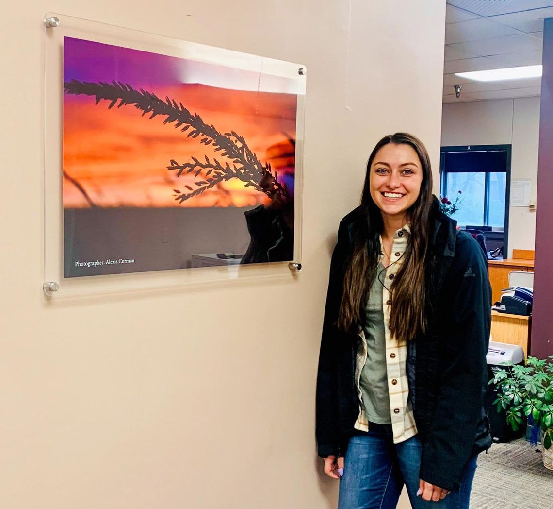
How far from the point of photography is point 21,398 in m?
1.17

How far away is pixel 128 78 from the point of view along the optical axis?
1284mm

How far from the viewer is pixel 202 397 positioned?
1.50 metres

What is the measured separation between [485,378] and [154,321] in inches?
33.0

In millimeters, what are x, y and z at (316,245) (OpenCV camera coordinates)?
(114, -27, 1790)

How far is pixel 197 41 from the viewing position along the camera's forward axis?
143cm

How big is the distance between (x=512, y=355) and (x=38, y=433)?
339cm

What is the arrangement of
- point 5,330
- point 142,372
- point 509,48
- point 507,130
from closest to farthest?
point 5,330
point 142,372
point 509,48
point 507,130

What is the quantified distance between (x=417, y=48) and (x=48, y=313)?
4.77 ft

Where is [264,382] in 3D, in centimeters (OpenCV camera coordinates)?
(-3, 34, 166)

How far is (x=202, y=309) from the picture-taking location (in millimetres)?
1485

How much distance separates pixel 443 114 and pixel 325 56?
691 centimetres

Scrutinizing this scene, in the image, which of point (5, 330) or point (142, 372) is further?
point (142, 372)

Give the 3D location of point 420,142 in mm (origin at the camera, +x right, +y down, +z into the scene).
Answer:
(389, -301, 1688)

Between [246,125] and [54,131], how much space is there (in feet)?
1.63

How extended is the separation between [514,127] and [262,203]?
22.8 feet

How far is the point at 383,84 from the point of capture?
6.34 feet

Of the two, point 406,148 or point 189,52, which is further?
point 406,148

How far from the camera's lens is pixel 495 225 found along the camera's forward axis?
8.25 metres

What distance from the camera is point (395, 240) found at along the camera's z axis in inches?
66.9

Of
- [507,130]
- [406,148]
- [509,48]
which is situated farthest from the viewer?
[507,130]

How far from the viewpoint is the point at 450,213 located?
6.57 m
